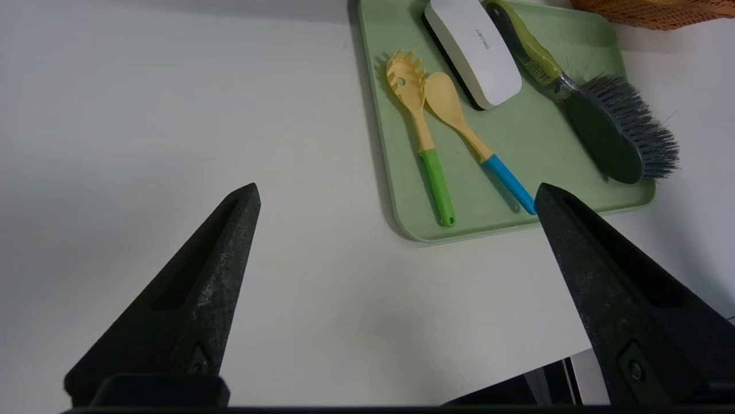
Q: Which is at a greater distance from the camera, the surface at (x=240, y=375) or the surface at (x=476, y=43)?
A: the surface at (x=476, y=43)
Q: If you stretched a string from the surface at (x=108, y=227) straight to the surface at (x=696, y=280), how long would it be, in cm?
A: 66.1 cm
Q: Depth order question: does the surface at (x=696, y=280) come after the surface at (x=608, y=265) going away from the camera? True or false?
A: true
